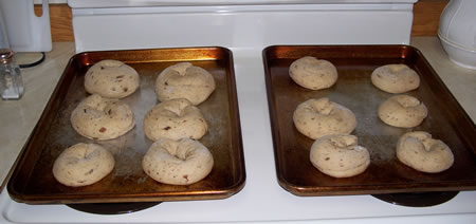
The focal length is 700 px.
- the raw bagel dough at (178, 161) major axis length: 10.4 cm
